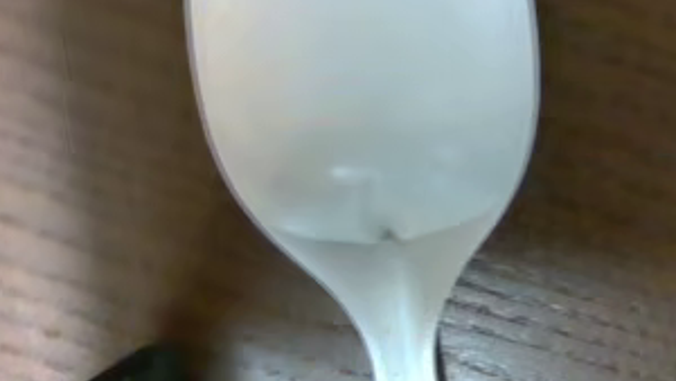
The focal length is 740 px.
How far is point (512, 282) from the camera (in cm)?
9.2
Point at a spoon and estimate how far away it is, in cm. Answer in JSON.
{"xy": [361, 1], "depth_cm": 7.9}
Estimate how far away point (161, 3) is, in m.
0.08
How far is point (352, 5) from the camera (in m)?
0.08
